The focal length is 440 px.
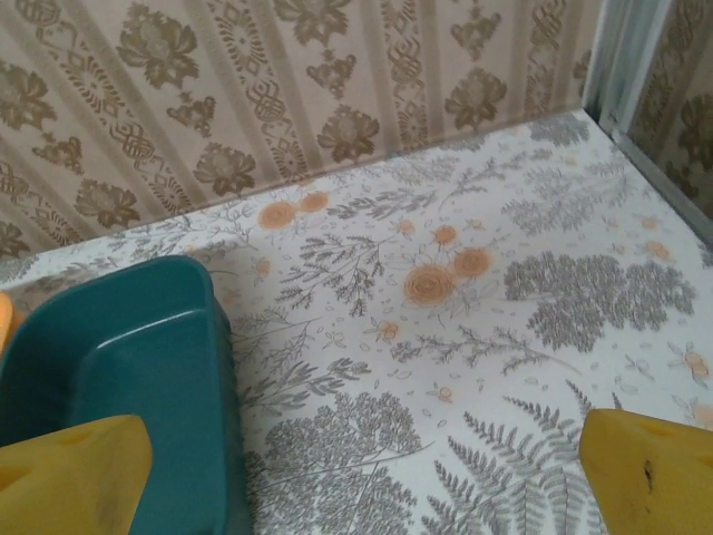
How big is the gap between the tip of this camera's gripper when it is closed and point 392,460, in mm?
212

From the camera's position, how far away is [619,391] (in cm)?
28.1

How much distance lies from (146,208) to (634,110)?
0.544 m

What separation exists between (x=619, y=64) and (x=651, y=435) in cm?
47.0

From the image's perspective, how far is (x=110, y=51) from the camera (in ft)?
1.214

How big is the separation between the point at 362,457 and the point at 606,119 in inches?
16.55

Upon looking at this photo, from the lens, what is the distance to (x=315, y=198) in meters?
0.453

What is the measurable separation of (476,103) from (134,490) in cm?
47.3

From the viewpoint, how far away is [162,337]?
0.377 meters

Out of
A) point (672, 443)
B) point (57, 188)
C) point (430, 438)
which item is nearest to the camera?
point (672, 443)

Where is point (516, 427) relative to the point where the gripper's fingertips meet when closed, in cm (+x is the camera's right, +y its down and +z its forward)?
(10.0, 6.8, 18.7)

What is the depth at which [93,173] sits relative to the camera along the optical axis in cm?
45.3

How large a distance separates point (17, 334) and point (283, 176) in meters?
0.289

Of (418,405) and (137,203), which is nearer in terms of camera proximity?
(418,405)

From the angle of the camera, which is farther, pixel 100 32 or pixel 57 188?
pixel 57 188

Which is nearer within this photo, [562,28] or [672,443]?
[672,443]

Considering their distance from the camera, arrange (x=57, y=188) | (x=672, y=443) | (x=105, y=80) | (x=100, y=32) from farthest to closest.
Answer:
(x=57, y=188), (x=105, y=80), (x=100, y=32), (x=672, y=443)

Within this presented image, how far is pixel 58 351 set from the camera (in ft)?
1.162

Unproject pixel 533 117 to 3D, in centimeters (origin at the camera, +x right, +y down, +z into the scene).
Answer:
(19.2, -16.6, 47.9)

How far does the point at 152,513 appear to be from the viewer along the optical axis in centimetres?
29.1

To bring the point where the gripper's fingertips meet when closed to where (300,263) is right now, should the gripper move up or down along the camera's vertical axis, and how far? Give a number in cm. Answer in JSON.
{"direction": "up", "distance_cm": 3.9}

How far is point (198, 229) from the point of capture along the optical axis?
46.2cm

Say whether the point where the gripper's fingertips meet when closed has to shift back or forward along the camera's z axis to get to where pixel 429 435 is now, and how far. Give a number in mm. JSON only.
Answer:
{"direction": "forward", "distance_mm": 196}

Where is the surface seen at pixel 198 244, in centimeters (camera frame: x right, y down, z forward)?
(-16.6, -2.3, 44.7)

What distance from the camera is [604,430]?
8.6cm

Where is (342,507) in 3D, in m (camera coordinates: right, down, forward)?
(-0.011, 0.152, 0.273)

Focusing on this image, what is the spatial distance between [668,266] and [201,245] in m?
0.416
